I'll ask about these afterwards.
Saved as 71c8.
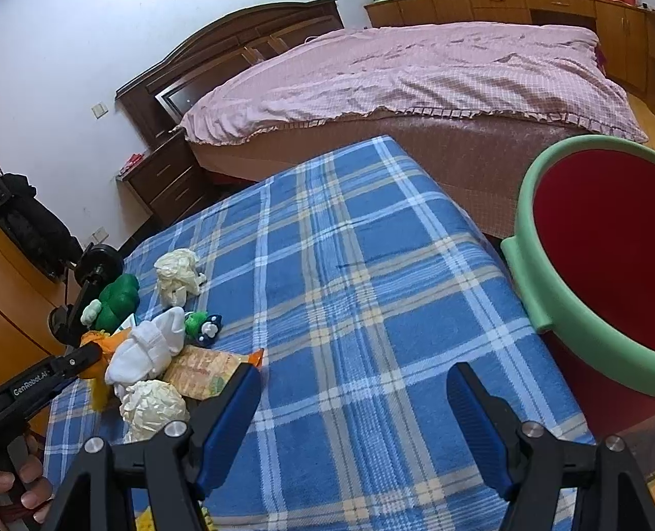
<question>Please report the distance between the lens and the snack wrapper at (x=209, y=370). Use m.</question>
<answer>I'd say 0.195m.</answer>
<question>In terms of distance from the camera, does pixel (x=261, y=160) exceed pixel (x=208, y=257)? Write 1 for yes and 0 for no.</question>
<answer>1</answer>
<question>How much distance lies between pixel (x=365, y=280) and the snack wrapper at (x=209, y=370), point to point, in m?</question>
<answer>It comes to 0.128m.</answer>
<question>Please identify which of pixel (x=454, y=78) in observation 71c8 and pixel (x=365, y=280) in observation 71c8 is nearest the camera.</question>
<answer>Pixel (x=365, y=280) in observation 71c8 is closer.</answer>
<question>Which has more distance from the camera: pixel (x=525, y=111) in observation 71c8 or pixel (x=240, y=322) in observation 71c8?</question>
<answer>pixel (x=525, y=111) in observation 71c8</answer>
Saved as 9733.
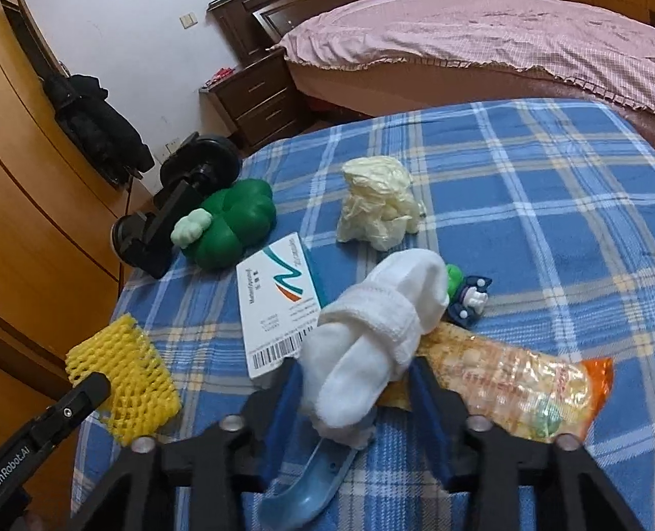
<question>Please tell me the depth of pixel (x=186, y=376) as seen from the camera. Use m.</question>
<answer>I'd estimate 0.194m.</answer>
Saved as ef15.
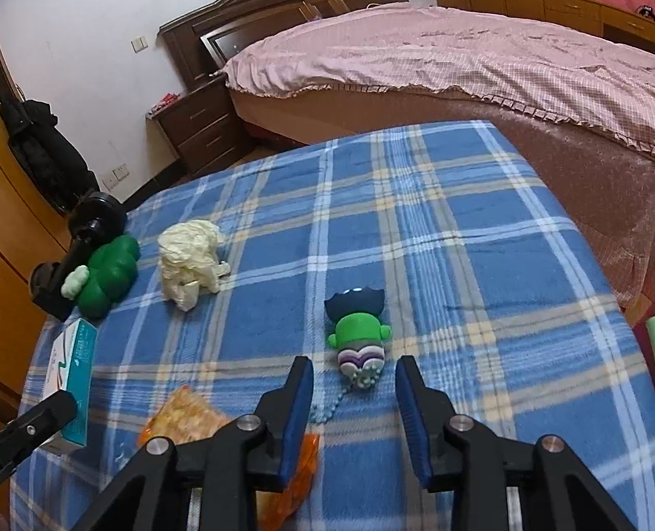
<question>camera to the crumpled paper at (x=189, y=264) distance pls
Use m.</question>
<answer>Its depth is about 0.191m.</answer>
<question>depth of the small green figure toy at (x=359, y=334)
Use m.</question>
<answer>Roughly 0.133m from the viewpoint.</answer>
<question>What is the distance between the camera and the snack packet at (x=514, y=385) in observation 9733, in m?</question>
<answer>About 0.097m from the camera.</answer>
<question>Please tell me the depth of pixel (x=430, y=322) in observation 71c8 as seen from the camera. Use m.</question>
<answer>Pixel (x=430, y=322) in observation 71c8 sits about 0.181m away.</answer>
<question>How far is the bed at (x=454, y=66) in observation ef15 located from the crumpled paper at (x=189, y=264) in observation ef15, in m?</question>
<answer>Around 0.747m.</answer>
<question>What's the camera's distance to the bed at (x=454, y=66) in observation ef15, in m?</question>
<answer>The bed at (x=454, y=66) in observation ef15 sits about 0.602m away.</answer>
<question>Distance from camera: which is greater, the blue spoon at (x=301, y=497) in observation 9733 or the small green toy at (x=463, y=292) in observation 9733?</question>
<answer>The small green toy is more distant.</answer>
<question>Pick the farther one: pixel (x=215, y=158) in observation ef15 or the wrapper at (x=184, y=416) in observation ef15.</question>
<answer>Pixel (x=215, y=158) in observation ef15 is further.</answer>
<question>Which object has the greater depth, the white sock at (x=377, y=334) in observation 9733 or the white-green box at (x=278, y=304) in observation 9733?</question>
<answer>the white-green box</answer>
